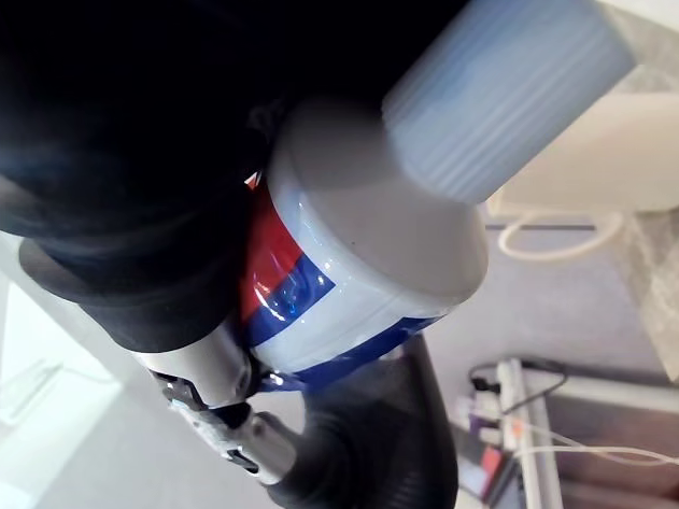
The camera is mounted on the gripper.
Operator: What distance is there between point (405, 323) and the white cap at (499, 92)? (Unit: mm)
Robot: 47 mm
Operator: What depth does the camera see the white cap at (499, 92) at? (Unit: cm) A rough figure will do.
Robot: 6 cm
